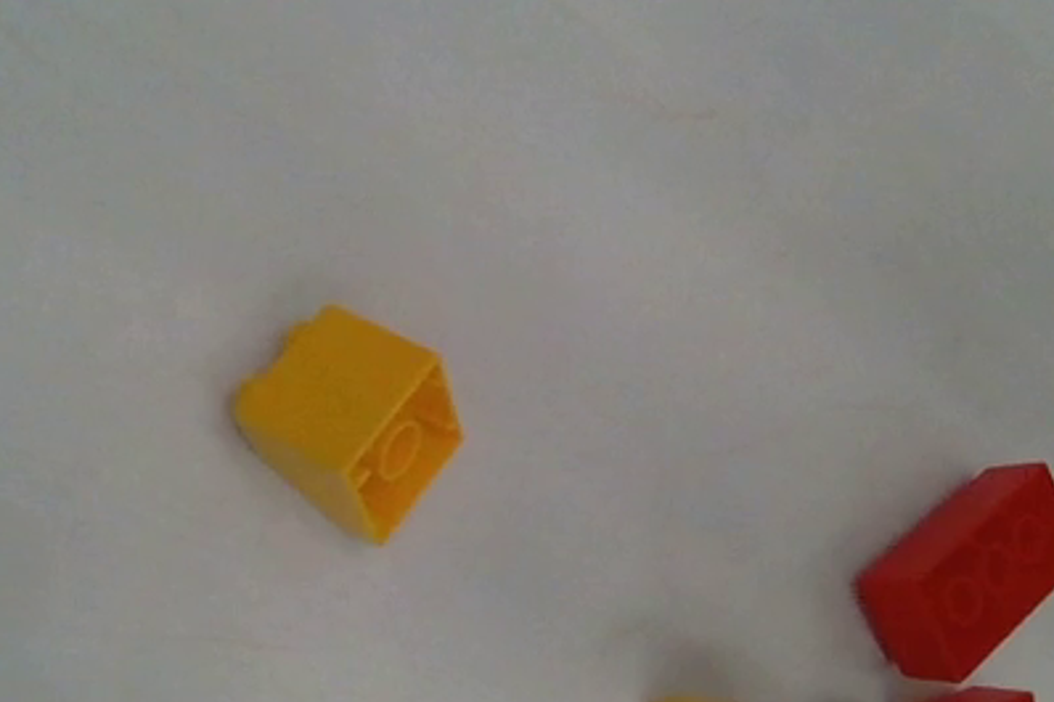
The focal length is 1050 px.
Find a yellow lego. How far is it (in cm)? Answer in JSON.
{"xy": [350, 411], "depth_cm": 19.7}
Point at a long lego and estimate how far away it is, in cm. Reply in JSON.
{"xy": [986, 557], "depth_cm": 27.7}
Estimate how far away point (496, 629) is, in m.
0.237
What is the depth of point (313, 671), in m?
0.218
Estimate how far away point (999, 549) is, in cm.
28.0
